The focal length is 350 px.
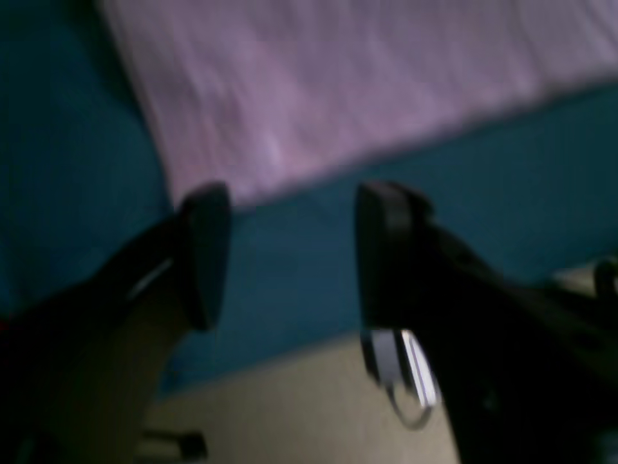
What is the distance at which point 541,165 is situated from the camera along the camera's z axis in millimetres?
181

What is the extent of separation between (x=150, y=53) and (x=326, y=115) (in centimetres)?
8.8

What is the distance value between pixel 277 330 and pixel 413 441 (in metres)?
1.008

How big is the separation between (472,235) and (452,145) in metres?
0.047

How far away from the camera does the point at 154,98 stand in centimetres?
16.6

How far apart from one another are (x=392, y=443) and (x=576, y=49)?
3.449ft

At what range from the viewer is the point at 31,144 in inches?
6.41

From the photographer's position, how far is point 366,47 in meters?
0.168

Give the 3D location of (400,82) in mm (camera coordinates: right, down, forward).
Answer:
(44, -72, 170)

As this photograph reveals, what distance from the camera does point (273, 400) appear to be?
949 millimetres

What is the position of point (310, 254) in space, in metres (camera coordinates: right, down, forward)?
(0.001, 0.011, 0.177)

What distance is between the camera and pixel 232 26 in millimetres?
164

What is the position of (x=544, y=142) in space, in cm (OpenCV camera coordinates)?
(12.1, -4.6, 18.0)

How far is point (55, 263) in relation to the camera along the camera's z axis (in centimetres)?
16.6

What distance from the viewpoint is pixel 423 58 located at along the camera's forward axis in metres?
0.170

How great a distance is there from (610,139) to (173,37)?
0.225m

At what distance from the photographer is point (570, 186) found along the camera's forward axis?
7.17 inches

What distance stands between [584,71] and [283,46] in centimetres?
14.9
